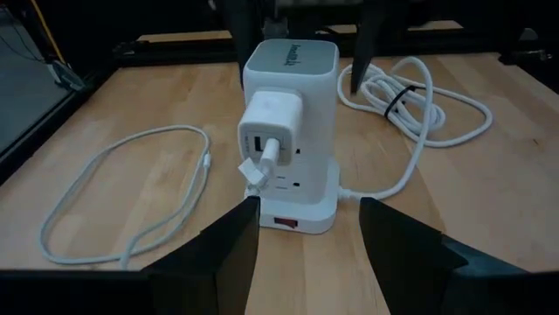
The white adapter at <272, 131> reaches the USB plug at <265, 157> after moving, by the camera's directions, 3 mm left, 14 mm down and 4 mm back.
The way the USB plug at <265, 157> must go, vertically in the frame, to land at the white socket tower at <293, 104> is up.
